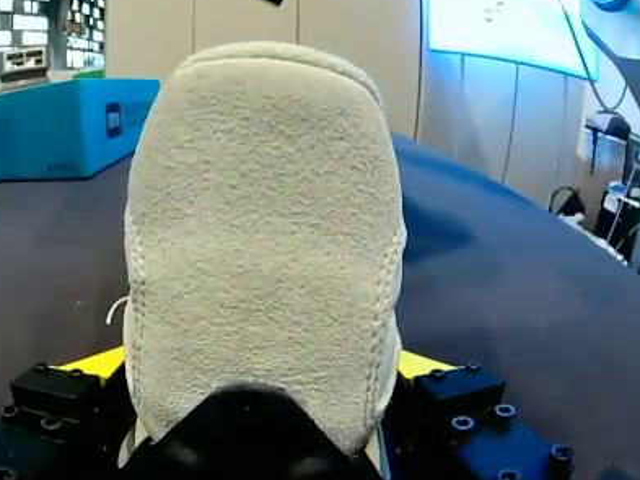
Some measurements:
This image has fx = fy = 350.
depth at the spot at pixel (295, 213): 0.08m
distance camera to the spot at pixel (158, 410): 0.08m
farther target (the spot at pixel (468, 52), the spot at pixel (0, 248)): the spot at pixel (468, 52)
